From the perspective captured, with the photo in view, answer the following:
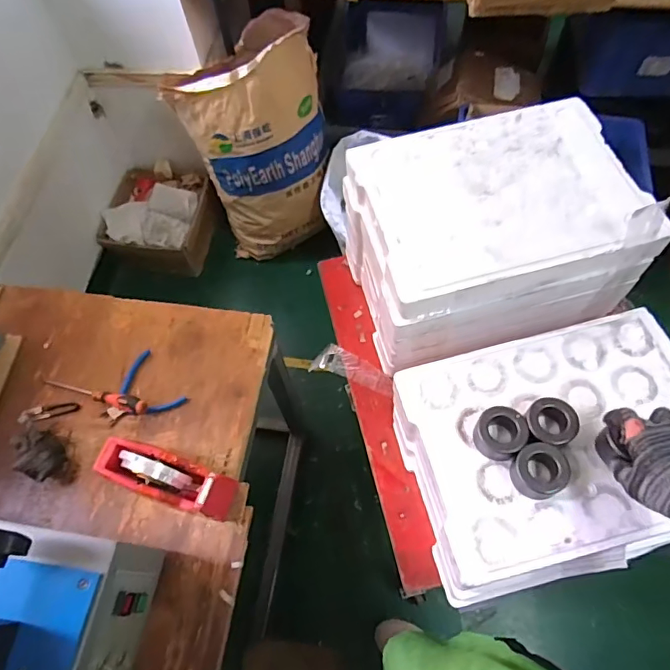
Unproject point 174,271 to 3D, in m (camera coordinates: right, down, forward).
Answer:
(-0.551, -0.215, 1.723)

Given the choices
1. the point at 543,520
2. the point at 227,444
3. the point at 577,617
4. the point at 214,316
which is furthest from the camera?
the point at 577,617

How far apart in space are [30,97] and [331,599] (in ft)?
5.065

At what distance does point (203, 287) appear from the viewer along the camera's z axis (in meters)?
1.854

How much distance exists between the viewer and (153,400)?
90.1cm

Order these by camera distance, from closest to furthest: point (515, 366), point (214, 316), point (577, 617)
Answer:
1. point (515, 366)
2. point (214, 316)
3. point (577, 617)

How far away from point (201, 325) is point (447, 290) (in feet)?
1.676

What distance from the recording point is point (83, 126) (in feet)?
5.071

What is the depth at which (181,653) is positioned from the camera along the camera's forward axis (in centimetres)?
70.8

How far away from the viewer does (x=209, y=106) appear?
133.0cm

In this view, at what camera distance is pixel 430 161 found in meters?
0.742

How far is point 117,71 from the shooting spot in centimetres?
151.6

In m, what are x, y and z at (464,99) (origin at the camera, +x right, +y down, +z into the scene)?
(0.400, -0.726, 1.584)

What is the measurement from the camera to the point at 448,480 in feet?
2.016

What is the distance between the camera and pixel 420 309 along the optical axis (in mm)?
664

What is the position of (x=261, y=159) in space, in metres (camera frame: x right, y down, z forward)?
(-0.209, -0.492, 1.439)

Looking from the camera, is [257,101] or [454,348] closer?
[454,348]

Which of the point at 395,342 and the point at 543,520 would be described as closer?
the point at 543,520

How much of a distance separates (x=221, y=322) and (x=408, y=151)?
1.494 feet

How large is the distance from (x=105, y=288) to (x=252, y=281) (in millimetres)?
519

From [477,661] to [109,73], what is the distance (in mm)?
1709

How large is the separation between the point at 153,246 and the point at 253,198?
38.4 cm

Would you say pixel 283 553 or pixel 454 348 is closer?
pixel 454 348
